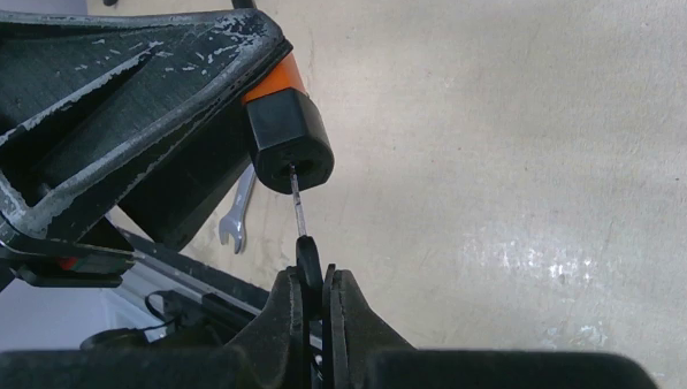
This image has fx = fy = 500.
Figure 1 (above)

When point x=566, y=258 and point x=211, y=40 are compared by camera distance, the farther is point x=566, y=258.
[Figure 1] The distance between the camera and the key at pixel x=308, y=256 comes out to 13.8 centimeters.
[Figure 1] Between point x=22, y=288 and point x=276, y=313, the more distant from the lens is point x=22, y=288.
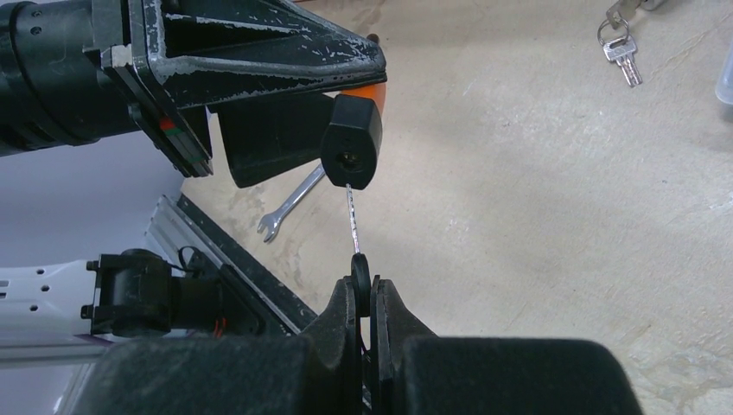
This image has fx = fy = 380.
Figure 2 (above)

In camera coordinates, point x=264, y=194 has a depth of 49.6 centimeters.
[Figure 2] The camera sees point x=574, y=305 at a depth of 25.1 centimeters.
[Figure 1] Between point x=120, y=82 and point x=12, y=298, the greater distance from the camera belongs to point x=12, y=298.
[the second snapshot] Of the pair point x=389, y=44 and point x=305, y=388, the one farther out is point x=389, y=44.
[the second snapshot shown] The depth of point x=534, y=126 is 29.6 centimeters.
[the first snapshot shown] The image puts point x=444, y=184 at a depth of 30.3 centimeters.
